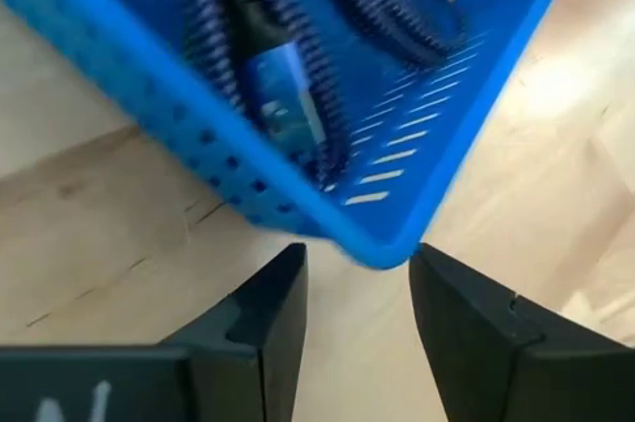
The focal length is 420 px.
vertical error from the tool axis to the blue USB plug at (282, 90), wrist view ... up 2 inches
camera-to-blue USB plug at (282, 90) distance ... 4 inches
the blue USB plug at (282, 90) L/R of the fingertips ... left
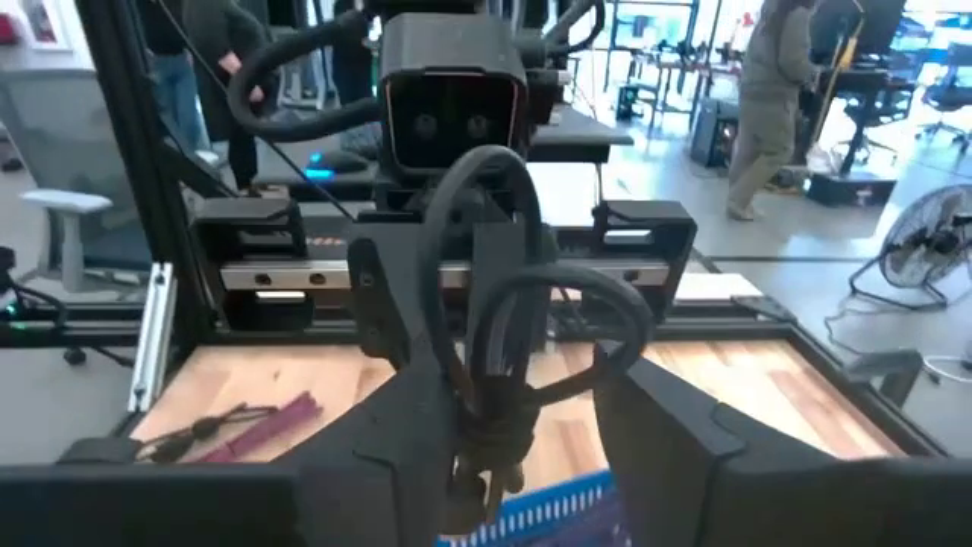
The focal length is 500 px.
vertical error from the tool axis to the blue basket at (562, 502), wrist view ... down 9 inches
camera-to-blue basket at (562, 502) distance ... 14 inches
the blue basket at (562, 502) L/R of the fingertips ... right
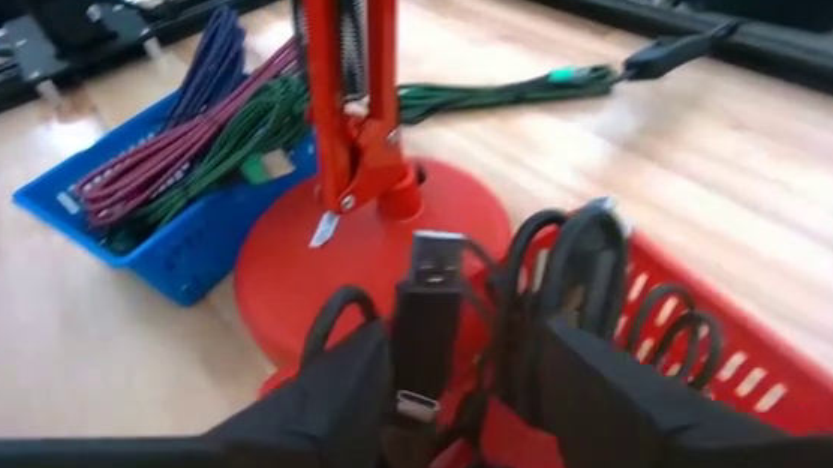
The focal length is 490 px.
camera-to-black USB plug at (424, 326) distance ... 5 inches
